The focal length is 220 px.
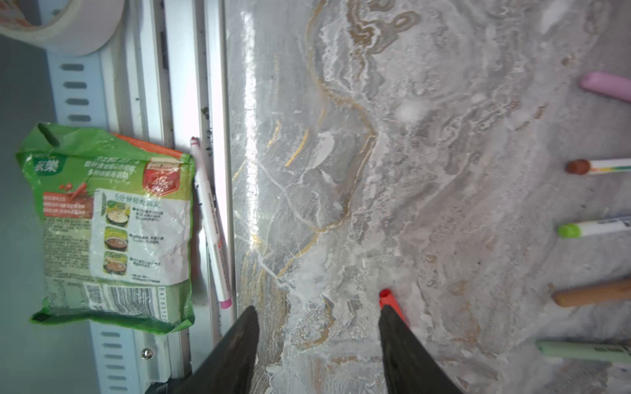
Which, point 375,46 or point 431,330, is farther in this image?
point 431,330

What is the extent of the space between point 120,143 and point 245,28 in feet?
0.378

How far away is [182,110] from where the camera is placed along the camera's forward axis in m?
0.167

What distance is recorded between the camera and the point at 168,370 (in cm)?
20.4

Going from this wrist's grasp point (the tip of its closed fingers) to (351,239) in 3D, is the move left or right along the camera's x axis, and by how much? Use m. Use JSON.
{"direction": "right", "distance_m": 0.029}

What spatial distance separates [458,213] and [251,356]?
170 millimetres

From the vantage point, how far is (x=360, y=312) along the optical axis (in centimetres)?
19.1

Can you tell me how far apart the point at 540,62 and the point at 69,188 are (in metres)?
0.337

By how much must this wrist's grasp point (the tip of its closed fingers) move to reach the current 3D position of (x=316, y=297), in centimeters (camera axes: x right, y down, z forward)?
(0.1, 3.3, 9.5)

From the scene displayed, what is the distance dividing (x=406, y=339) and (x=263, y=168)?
137 millimetres

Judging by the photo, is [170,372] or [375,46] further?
[170,372]

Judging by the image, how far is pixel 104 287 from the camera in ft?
0.533

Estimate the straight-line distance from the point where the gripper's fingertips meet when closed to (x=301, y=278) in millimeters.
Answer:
95

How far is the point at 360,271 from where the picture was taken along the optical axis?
0.185 metres

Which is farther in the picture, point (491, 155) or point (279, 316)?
point (279, 316)

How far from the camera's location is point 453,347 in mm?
195

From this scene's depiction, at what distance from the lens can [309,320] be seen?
19.4 cm

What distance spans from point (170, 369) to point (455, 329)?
26.0 centimetres

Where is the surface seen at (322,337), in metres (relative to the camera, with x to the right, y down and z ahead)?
(0.006, 0.120, 0.197)

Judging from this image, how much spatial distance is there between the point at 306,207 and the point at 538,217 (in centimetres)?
18.1

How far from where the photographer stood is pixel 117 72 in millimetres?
159

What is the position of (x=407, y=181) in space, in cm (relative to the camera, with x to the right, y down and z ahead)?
(7.1, -0.9, 17.1)

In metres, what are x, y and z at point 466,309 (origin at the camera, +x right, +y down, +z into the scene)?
(0.129, 0.093, 0.188)

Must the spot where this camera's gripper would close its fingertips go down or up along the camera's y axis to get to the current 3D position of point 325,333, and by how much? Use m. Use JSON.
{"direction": "down", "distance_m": 0.065}

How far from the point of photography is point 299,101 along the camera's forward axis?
16.3cm
